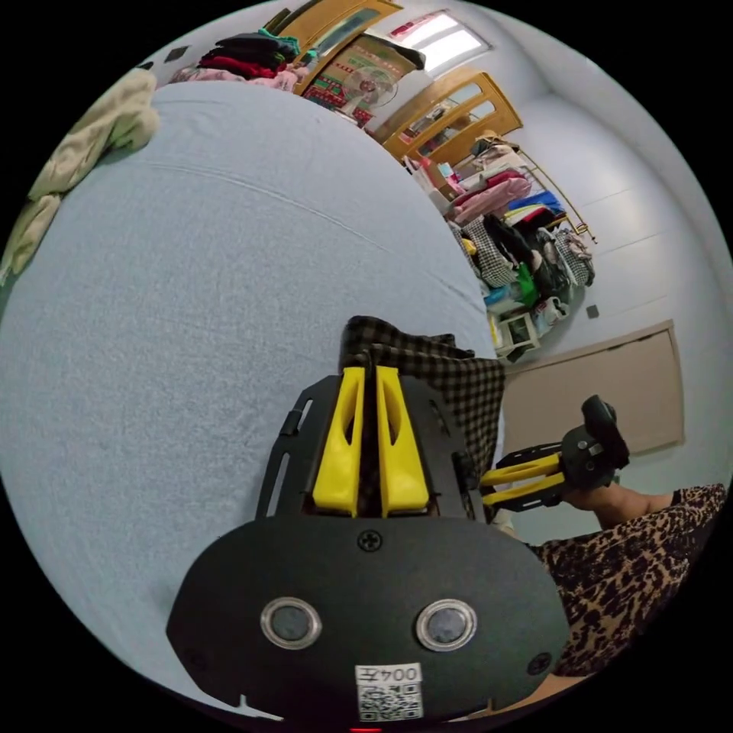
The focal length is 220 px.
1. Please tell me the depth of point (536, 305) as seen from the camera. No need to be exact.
1534 millimetres.
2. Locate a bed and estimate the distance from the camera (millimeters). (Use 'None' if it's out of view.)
(191, 306), 140 millimetres
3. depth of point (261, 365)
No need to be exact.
173 millimetres.
